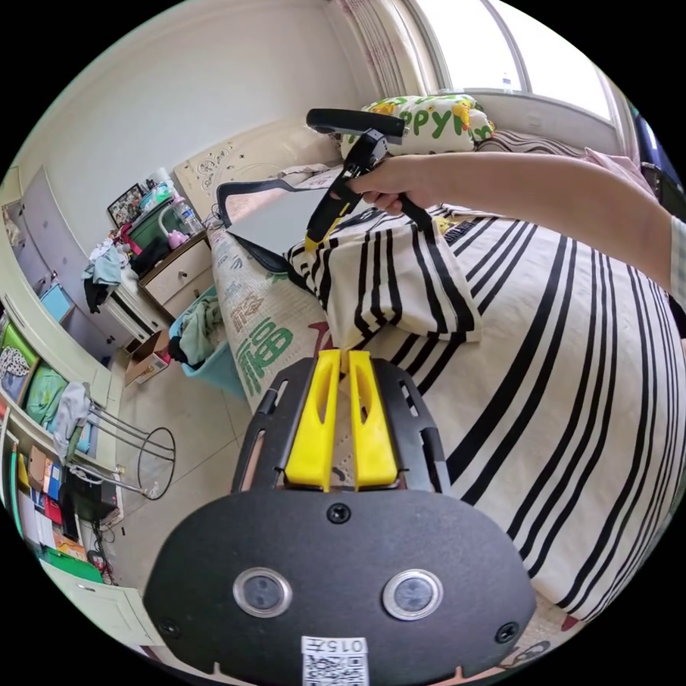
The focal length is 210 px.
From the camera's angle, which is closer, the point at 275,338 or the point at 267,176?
the point at 275,338

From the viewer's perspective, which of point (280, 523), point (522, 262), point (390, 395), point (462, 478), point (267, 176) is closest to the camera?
point (280, 523)

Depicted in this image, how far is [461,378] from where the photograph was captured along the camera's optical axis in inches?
6.25

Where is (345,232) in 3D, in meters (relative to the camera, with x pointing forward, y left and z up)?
(0.367, -0.005, 0.207)

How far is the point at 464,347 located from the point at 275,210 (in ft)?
3.10

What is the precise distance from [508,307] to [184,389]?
1.45m

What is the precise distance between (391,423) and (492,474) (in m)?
0.11

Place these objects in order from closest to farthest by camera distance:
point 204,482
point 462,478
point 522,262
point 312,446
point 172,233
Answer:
1. point 312,446
2. point 462,478
3. point 522,262
4. point 204,482
5. point 172,233

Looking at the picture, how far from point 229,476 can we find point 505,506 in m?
0.88

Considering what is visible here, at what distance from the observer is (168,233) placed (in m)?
1.08

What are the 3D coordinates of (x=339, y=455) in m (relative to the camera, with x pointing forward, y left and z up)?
(0.155, 0.003, -0.089)

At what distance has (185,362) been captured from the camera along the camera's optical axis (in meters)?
0.67

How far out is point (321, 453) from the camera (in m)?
0.07

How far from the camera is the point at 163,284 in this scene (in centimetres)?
112.5

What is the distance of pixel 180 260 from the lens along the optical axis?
3.653 ft

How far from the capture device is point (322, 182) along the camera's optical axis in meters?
1.03

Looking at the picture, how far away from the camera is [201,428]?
2.725 ft

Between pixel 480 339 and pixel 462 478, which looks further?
pixel 480 339

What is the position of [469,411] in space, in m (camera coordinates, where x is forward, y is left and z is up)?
(0.142, -0.097, -0.053)

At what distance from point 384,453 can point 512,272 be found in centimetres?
26.7

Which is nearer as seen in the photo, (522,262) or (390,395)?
(390,395)

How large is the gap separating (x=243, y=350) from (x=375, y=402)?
27.2cm

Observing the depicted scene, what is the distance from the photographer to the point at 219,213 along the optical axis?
983mm
